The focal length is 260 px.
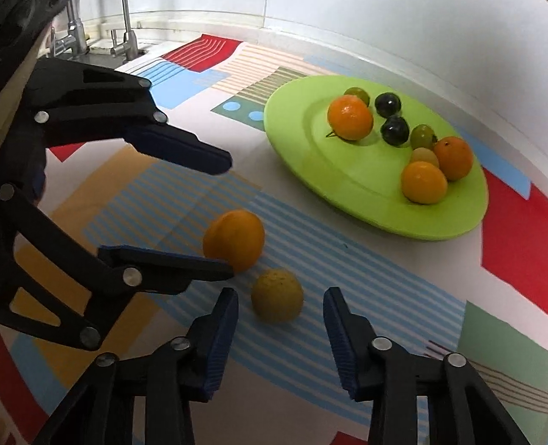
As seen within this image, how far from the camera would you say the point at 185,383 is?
6.1 centimetres

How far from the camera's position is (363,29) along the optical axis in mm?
243

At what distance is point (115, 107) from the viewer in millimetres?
98

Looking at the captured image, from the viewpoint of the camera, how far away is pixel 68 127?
0.081 m

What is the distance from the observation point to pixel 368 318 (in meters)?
0.132

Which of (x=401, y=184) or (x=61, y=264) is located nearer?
(x=61, y=264)

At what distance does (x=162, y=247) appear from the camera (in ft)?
0.477

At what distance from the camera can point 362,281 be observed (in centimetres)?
14.5

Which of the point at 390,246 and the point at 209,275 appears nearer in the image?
the point at 209,275

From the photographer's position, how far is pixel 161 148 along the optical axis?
11.9 centimetres

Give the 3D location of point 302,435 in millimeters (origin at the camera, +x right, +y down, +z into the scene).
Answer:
(13, 103, 94)

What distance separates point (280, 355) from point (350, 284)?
0.188ft

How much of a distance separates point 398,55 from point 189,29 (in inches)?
13.28

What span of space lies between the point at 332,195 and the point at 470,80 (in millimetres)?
255

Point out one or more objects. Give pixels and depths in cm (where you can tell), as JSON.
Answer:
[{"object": "tap", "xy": [124, 26]}, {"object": "yellowish fruit", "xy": [278, 300], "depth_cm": 11.4}, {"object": "orange", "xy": [234, 239], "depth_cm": 12.5}]

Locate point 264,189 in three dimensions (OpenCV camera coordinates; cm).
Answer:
(-0.6, -2.3, 17.8)

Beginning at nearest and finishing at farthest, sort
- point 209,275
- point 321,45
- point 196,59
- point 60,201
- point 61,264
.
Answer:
point 61,264 → point 209,275 → point 60,201 → point 321,45 → point 196,59

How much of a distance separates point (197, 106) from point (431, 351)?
10.97 inches
